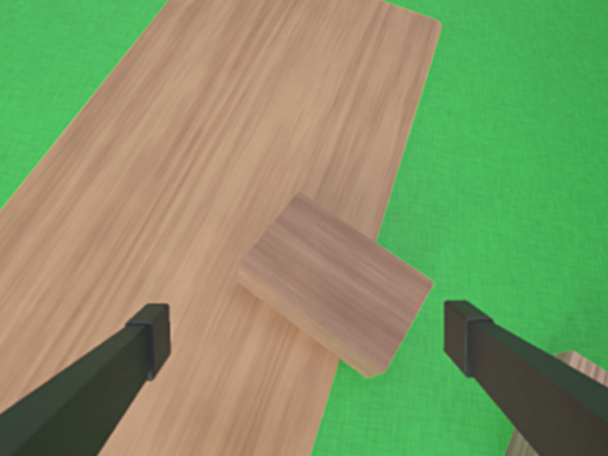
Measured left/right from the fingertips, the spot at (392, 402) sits 0.057 m right.
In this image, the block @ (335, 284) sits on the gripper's right.
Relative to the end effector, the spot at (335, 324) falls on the right.
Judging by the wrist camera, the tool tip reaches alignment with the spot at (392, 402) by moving down.
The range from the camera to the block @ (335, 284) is 0.255 m.
